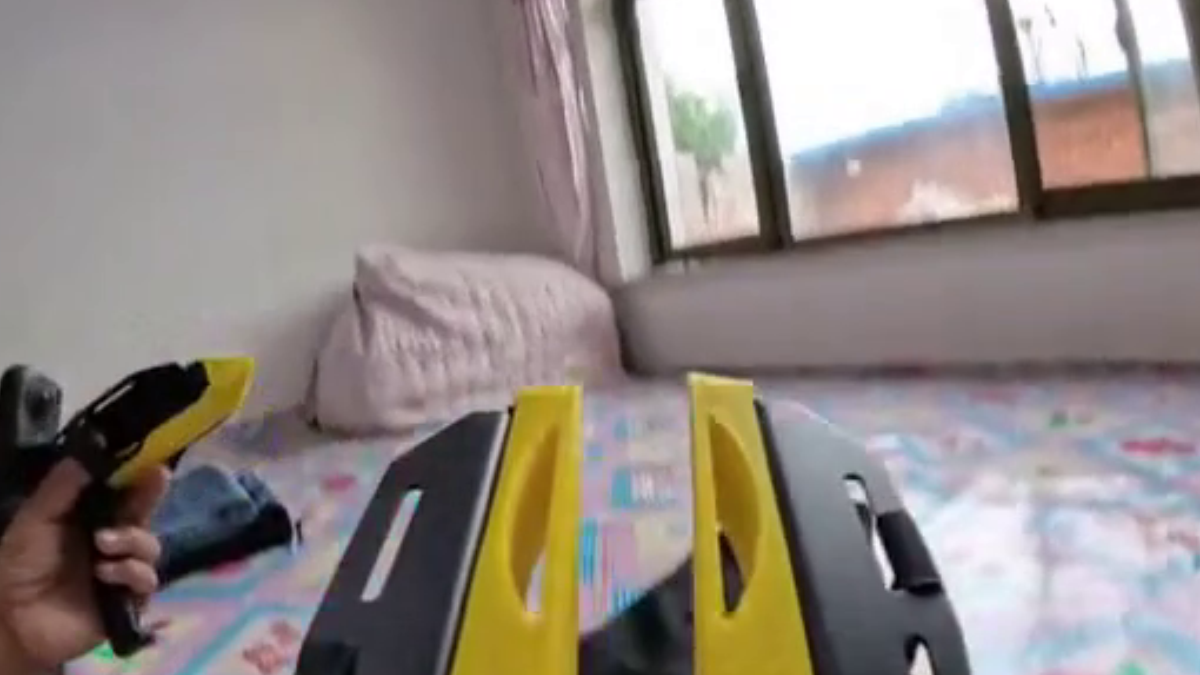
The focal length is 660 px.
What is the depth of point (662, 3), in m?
2.26
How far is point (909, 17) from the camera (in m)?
1.78
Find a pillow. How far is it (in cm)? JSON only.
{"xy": [417, 342], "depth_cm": 200.4}
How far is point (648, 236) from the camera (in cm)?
252.4
